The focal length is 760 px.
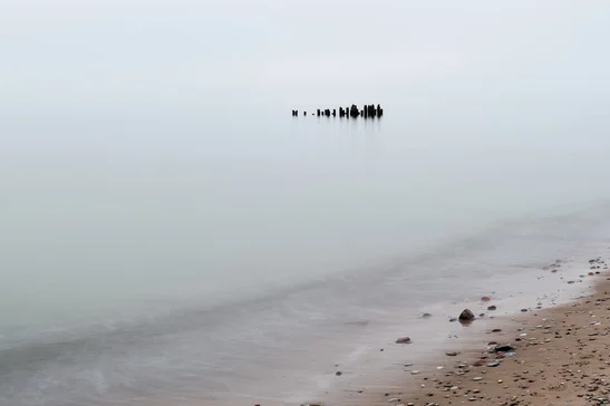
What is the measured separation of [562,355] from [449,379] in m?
2.11

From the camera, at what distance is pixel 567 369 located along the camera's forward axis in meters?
12.8

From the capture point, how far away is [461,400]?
40.3ft

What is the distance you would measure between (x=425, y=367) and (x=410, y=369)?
11.2 inches

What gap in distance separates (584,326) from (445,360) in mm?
3114

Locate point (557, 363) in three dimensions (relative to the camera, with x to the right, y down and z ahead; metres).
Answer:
(4.42, 2.81, 13.37)

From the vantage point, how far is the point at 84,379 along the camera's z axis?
15.2 m

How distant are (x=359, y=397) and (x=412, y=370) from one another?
1538 millimetres

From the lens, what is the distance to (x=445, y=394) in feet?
42.2

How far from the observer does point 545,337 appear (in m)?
15.3

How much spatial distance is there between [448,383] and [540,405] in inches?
92.7

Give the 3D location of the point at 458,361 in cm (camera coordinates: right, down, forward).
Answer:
(296, 306, 1467)

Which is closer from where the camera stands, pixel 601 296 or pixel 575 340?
pixel 575 340

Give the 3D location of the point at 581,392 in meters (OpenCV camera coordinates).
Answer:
(4.17, 2.85, 11.51)

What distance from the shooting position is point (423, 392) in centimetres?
1324

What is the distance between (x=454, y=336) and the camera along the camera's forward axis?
16429 millimetres

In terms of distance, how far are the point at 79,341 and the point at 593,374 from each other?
1131 centimetres

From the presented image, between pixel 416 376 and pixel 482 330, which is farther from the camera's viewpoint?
pixel 482 330

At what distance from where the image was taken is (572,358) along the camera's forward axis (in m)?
13.5

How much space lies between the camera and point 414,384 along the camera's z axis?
45.1 feet
